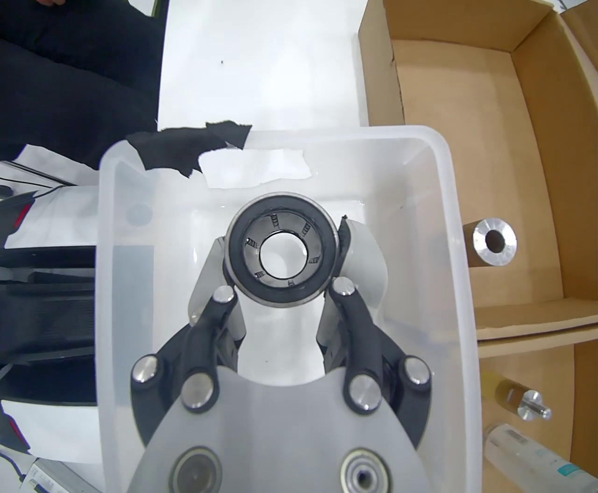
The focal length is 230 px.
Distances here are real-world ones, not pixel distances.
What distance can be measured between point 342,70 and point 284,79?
66 mm

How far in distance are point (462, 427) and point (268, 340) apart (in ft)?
0.48

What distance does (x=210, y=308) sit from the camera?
8.3cm

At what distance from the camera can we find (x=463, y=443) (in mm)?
105

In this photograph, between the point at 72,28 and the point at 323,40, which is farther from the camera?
the point at 72,28

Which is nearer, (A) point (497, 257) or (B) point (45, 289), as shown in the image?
(A) point (497, 257)

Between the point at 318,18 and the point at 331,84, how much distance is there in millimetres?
95

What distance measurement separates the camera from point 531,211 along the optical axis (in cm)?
21.9

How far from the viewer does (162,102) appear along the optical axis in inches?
9.18

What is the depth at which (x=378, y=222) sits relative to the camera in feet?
0.66

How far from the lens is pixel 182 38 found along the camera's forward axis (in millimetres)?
246

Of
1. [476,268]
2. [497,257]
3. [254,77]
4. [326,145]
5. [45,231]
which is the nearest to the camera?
[326,145]

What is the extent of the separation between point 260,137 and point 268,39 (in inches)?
8.22

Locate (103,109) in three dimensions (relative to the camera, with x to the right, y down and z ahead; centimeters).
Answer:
(-28.7, -19.1, 32.6)

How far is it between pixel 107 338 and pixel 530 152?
1.344 ft

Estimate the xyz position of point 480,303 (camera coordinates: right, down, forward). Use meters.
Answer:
(0.183, 0.067, 0.204)

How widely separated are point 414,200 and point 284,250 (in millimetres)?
116

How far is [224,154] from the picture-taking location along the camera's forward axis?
132mm

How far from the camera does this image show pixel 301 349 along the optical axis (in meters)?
0.20

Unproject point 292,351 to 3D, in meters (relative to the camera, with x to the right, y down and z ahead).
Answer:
(0.001, 0.105, 0.198)

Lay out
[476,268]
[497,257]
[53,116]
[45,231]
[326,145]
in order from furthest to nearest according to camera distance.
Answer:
[45,231], [53,116], [476,268], [497,257], [326,145]

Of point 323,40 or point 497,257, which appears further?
point 323,40

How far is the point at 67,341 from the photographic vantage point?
45.4cm
